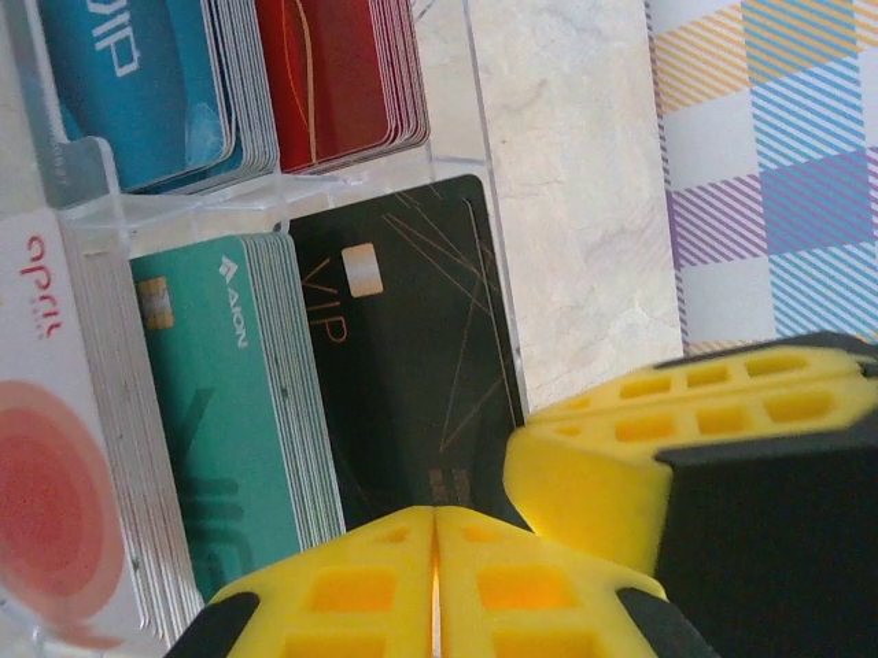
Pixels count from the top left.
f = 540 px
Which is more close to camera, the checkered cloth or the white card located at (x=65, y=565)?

The white card.

